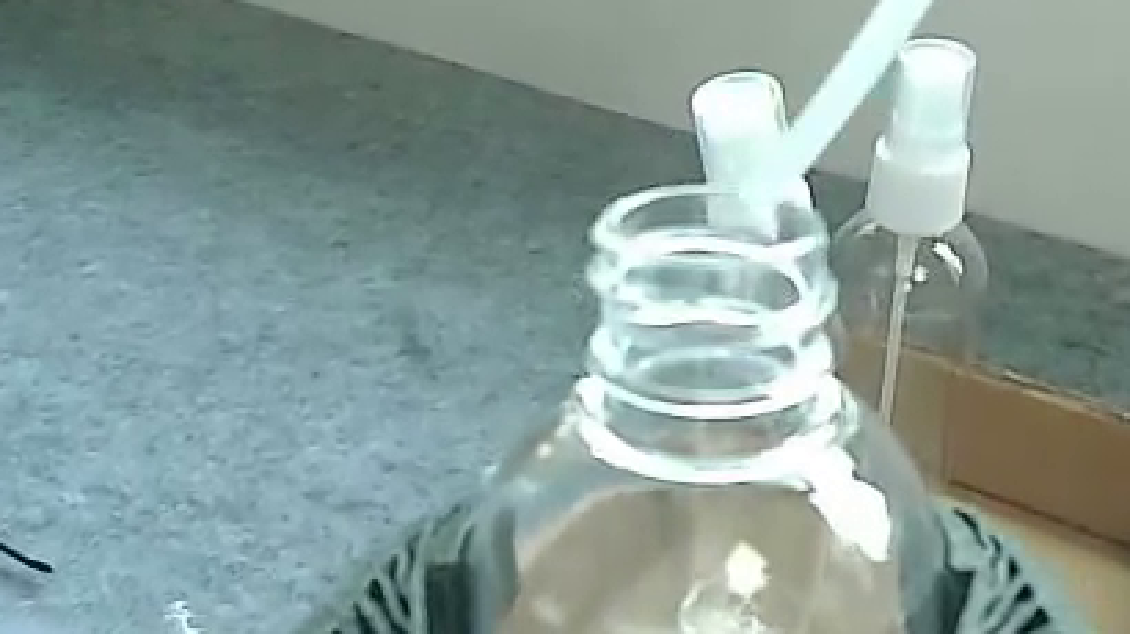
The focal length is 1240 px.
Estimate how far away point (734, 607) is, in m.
0.106
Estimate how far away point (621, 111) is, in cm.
57.3
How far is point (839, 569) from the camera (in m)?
0.107
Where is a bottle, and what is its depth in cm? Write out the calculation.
Position in the image: (706, 555)
Opposite edges: (472, 570), (941, 570)
Apparent size = 941 - 472 = 469 px
Real size: about 4.2 cm
Depth = focal length * real size / apparent size = 1240 * 4.2 / 469 = 11.1 cm
